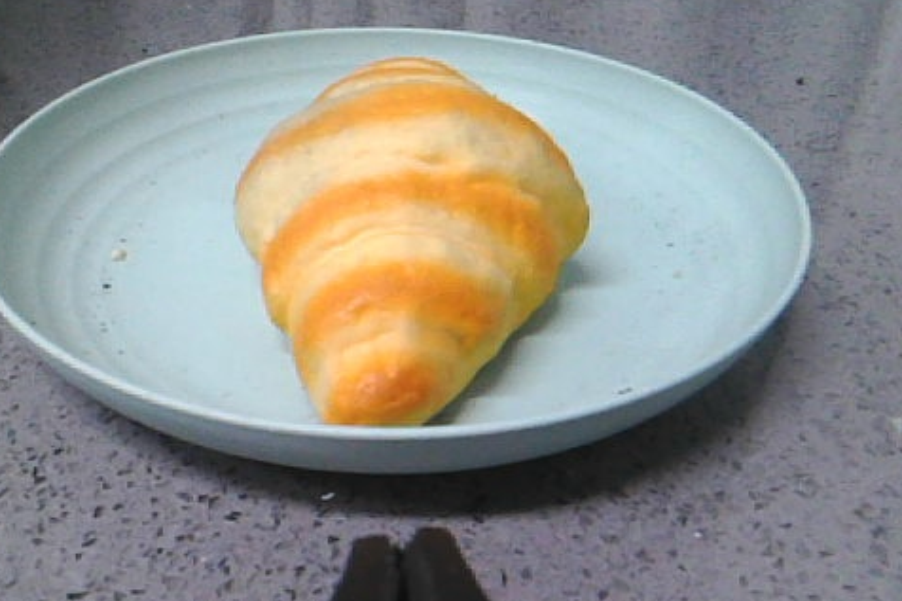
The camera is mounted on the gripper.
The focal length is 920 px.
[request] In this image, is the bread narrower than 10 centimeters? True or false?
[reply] true
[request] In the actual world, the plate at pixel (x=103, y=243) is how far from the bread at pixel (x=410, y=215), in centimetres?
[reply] 10.0
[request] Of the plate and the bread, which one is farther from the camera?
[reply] plate
